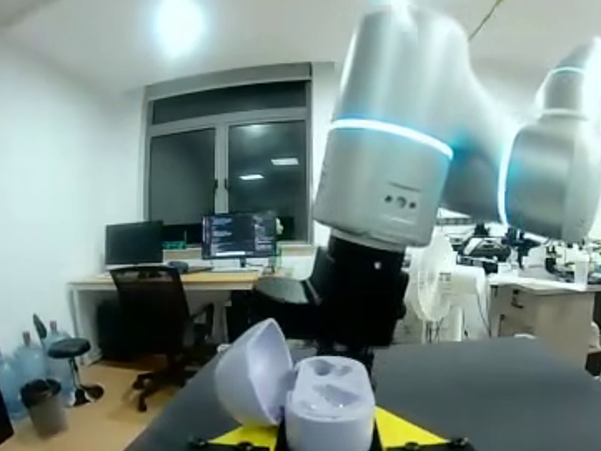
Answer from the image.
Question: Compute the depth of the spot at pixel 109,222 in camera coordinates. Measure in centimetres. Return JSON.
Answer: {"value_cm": 286.2}

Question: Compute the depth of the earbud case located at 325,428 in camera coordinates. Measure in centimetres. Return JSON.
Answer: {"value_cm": 7.7}

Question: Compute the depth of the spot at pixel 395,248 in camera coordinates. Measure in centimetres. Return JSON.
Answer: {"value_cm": 24.5}

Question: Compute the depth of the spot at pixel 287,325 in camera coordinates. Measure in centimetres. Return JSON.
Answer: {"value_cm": 24.6}

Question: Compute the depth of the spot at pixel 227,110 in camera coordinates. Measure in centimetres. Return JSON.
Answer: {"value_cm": 313.7}

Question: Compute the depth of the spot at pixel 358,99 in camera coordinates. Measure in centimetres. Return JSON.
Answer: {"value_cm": 23.5}

